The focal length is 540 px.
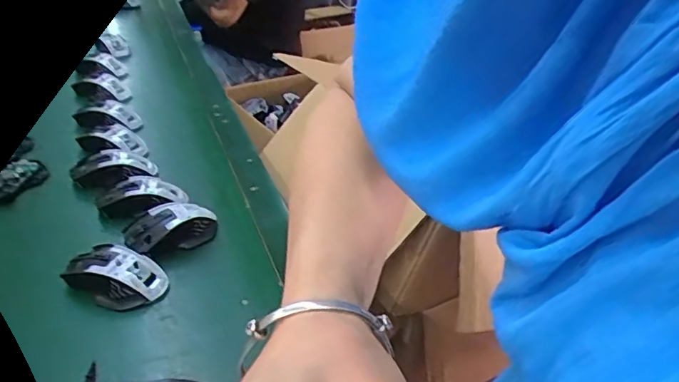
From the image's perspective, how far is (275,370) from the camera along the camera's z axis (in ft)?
0.551

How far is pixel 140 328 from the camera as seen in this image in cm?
56.9

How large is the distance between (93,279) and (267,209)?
0.268m

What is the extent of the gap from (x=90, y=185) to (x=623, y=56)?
74.7 cm

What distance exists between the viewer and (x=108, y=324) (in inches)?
22.74

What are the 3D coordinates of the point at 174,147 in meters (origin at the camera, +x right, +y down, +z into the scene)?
(-0.268, -0.071, 0.886)

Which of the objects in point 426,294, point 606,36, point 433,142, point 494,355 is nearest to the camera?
point 606,36

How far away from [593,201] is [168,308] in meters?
0.522

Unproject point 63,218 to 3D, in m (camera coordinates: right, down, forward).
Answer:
(-0.368, 0.037, 0.728)

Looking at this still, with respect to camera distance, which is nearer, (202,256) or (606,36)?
(606,36)

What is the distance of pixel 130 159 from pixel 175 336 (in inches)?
13.21

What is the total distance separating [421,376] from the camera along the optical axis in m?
0.897

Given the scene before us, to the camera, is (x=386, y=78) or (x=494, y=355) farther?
(x=494, y=355)

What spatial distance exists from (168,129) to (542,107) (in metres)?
0.858

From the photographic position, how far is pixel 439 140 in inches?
8.57

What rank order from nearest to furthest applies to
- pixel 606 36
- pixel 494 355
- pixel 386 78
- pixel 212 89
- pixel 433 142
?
pixel 606 36, pixel 433 142, pixel 386 78, pixel 494 355, pixel 212 89

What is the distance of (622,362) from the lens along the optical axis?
15.0cm

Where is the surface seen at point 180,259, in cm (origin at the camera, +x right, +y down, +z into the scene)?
(-19.2, 8.3, 65.7)

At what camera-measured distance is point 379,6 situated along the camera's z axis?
25.7 centimetres

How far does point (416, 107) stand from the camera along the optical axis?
0.223 m

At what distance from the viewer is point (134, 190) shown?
718mm

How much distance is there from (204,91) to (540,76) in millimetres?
1022

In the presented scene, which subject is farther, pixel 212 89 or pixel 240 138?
pixel 212 89
